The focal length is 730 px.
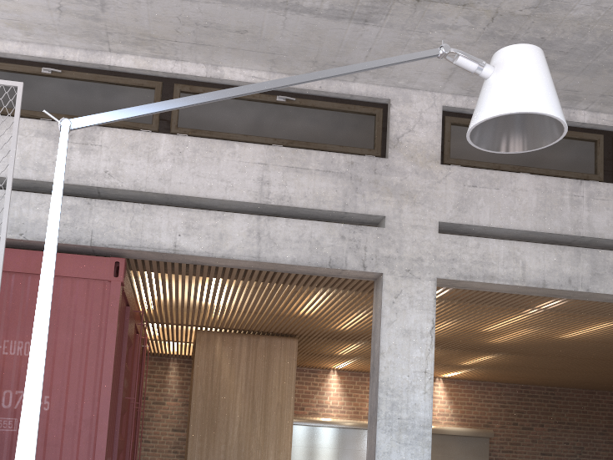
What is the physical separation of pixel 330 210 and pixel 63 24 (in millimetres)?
2888

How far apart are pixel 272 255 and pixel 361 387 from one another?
8391mm

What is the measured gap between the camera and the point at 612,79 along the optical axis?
7261mm

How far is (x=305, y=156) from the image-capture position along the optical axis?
23.6ft

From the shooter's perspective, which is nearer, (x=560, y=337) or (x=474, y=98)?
(x=474, y=98)

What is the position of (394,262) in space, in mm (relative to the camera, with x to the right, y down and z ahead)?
(830, 314, 7038)

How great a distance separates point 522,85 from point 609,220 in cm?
462

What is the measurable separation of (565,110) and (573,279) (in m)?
1.74

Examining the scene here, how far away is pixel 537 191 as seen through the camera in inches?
295

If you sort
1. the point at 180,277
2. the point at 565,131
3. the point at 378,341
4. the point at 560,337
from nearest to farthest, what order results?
the point at 565,131 → the point at 378,341 → the point at 180,277 → the point at 560,337

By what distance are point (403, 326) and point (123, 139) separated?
3.13 m

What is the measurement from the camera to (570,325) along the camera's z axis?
892 centimetres

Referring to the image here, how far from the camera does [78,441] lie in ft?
20.3

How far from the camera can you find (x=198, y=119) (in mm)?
7228

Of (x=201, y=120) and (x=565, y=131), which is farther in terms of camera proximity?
(x=201, y=120)

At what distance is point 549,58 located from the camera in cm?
697

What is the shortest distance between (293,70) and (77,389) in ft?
11.9

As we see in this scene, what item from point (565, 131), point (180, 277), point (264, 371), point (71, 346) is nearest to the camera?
point (565, 131)

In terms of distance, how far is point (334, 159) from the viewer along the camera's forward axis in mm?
7236

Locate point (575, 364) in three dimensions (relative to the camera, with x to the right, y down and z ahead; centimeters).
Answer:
(442, 220, 1201)

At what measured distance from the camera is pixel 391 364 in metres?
6.75

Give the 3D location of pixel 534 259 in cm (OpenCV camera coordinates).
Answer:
(221, 30, 729)

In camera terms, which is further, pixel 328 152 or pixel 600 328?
pixel 600 328
